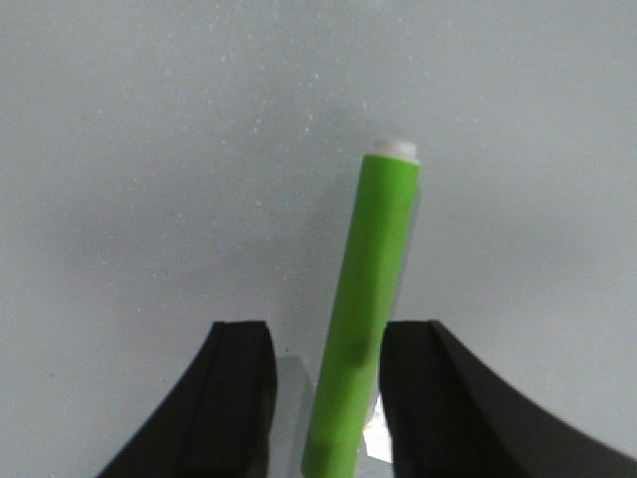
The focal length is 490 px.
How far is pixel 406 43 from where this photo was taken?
0.140 meters

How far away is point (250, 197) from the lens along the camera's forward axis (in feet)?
0.473

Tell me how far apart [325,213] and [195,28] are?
6.5 centimetres

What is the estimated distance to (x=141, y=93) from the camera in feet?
0.472

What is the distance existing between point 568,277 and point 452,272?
33mm

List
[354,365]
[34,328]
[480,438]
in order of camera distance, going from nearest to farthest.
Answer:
1. [480,438]
2. [354,365]
3. [34,328]

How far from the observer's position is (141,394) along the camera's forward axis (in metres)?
0.149

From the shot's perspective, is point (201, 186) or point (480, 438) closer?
point (480, 438)

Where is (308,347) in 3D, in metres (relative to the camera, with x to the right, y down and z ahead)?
(-0.002, 0.036, 0.146)

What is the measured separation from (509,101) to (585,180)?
3.1 cm

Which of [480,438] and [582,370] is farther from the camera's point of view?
[582,370]

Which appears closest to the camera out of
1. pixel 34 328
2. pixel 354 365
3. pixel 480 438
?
pixel 480 438

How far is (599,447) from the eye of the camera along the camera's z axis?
68mm

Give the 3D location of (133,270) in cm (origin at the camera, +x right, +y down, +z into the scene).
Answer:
(-5.4, 1.3, 14.7)

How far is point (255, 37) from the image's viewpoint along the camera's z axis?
14.2 cm

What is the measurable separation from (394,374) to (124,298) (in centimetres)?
9.1

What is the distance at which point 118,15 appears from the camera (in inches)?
5.63

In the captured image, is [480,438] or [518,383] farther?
[518,383]

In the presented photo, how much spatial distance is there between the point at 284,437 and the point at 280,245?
0.189ft

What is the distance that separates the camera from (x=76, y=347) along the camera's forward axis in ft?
0.490

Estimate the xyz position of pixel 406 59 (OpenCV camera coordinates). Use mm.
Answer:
(26, -48, 140)

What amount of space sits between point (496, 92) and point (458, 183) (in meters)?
0.028

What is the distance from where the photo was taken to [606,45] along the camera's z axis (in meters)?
0.137
